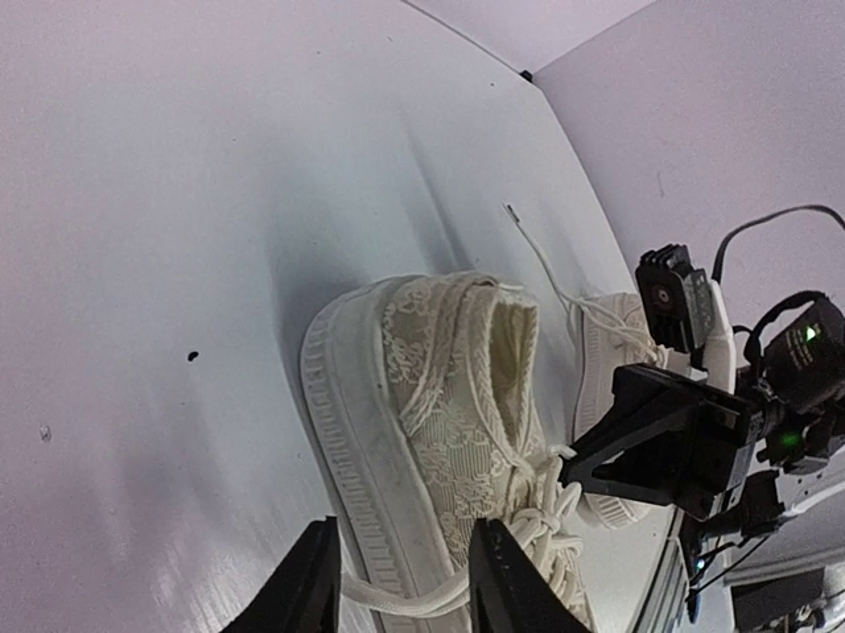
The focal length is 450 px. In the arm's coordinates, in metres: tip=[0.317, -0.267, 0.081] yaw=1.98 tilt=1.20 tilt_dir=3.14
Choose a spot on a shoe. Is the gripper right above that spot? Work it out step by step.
Shoe: at (417, 363)
Spot straight below the gripper: (256, 536)
Offset right in the picture ≈ 0.022 m
Offset up in the picture ≈ 0.059 m
Picture right, in the arm's axes = (cos(yaw), sin(yaw)) = (cos(1.98), sin(1.98)) = (-0.398, 0.917)
Picture up, in the arm's axes = (-sin(yaw), cos(yaw)) = (-0.917, -0.398)
Move = offset right × picture right + offset up × picture up = 0.022 × (-0.398, 0.917) + 0.059 × (-0.917, -0.398) = (-0.063, -0.003) m
Goal = tip + move = (0.317, -0.267) + (-0.063, -0.003) = (0.254, -0.270) m
Length of the move = √((-0.063)² + (-0.003)²) = 0.063 m
Lined up (within 0.02 m)? 0.063 ≥ 0.02, so no
